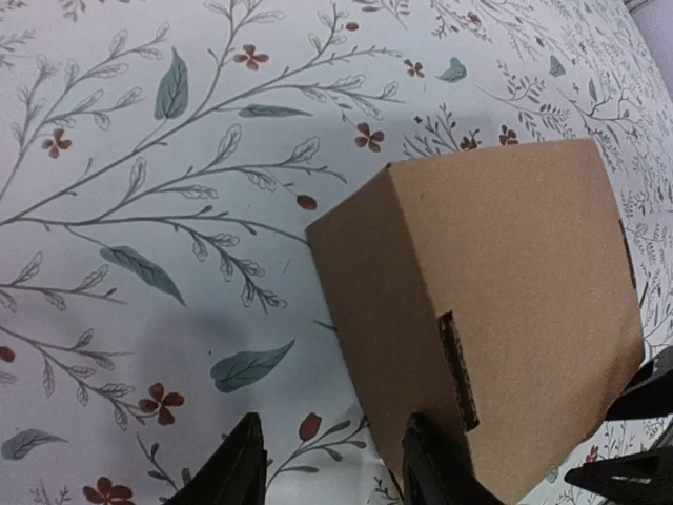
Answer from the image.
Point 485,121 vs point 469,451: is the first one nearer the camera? Nope
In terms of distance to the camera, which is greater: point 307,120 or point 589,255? That would be point 307,120.
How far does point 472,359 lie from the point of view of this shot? Roughly 7.9 centimeters.
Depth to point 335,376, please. I'd estimate 12.9 centimeters.
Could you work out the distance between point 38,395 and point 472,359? It comes to 14.0 centimeters.
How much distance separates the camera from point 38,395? I'd estimate 8.9 centimeters.
